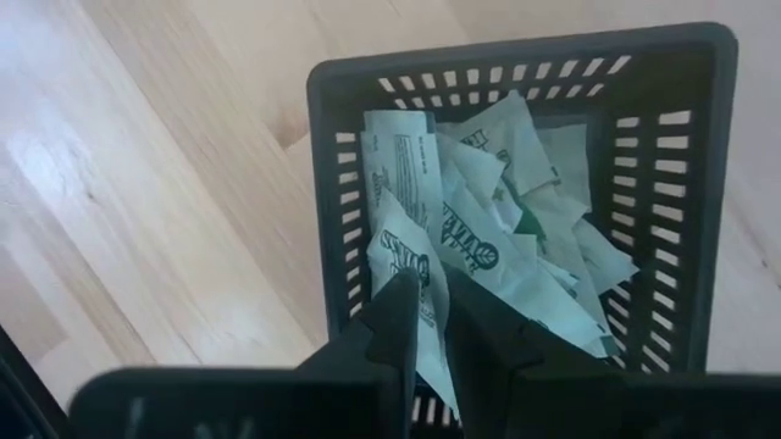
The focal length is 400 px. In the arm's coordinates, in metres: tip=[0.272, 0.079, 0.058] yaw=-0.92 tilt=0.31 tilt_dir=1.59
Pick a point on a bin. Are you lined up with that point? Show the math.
Bin: pixel (513, 67)
Spot straight below the gripper: (440, 259)
Error right in the picture ≈ 0.020 m
Error up in the picture ≈ 0.061 m
Picture right, in the arm's axes = (cos(yaw), sin(yaw)) = (cos(-0.92), sin(-0.92)) = (0.606, -0.796)
Picture up, in the arm's axes = (-sin(yaw), cos(yaw)) = (0.796, 0.606)
Move = error right × picture right + error up × picture up = 0.020 × (0.606, -0.796) + 0.061 × (0.796, 0.606) = (0.061, 0.021) m
New position = tip + move = (0.272, 0.079) + (0.061, 0.021) = (0.333, 0.100) m
Distance to move = √(0.061² + 0.021²) = 0.065 m
Lined up (within 0.02 m)? 0.065 ≥ 0.02, so no
